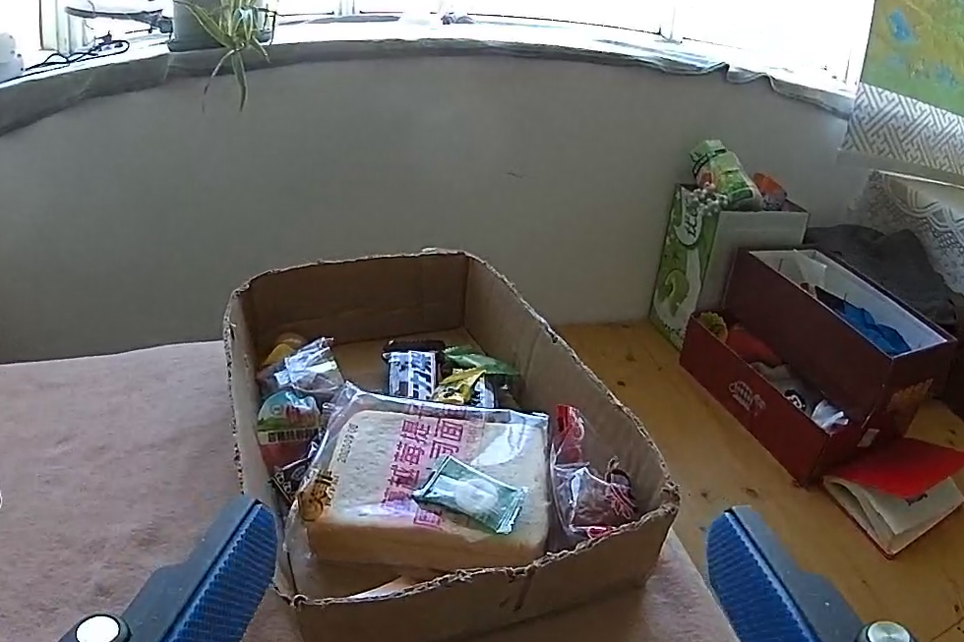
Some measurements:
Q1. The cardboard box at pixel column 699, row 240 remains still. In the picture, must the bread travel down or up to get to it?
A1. Up.

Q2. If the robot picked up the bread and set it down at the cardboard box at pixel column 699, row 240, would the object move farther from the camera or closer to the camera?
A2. Farther.

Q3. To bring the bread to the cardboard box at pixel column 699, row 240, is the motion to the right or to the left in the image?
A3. Right.

